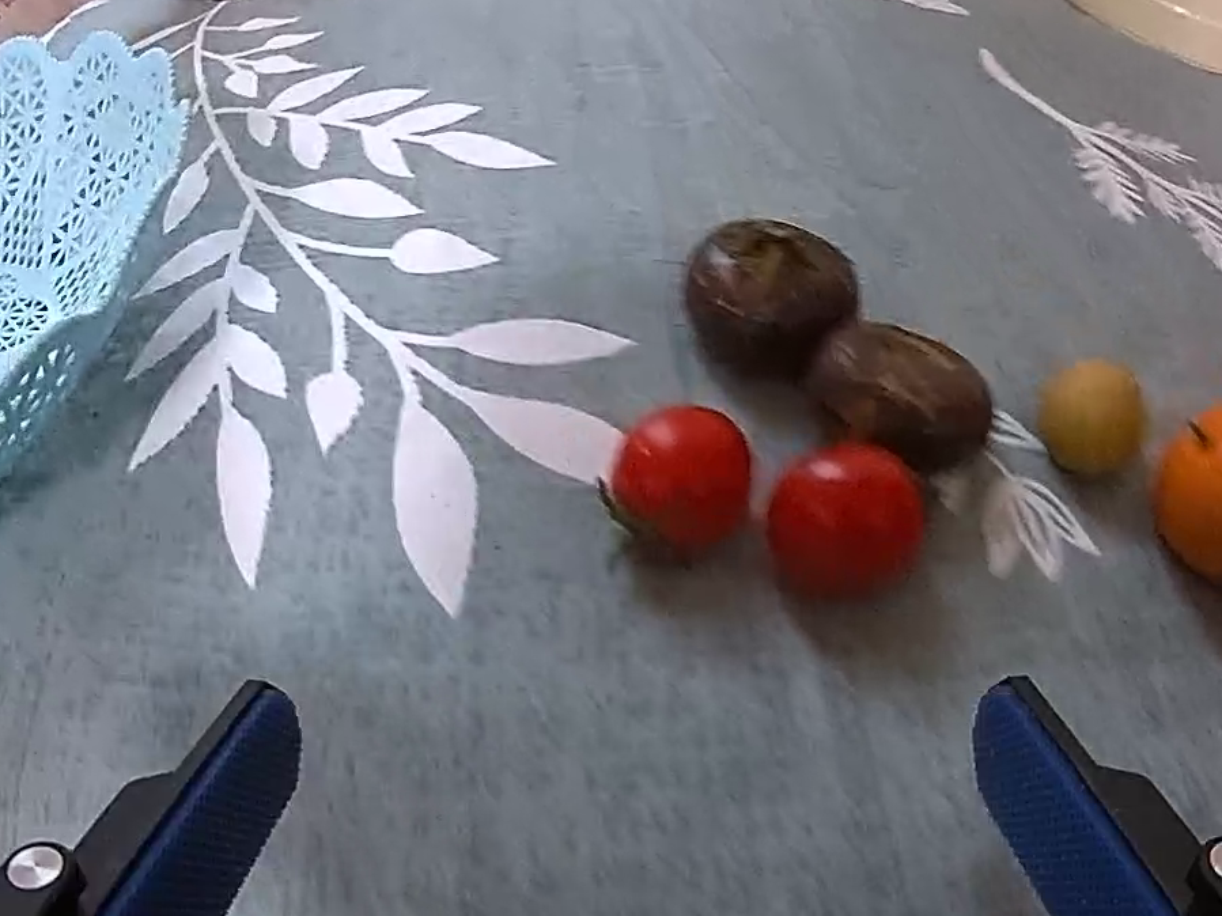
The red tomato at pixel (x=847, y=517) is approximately one inch in width.
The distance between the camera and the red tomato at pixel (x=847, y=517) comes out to six inches.
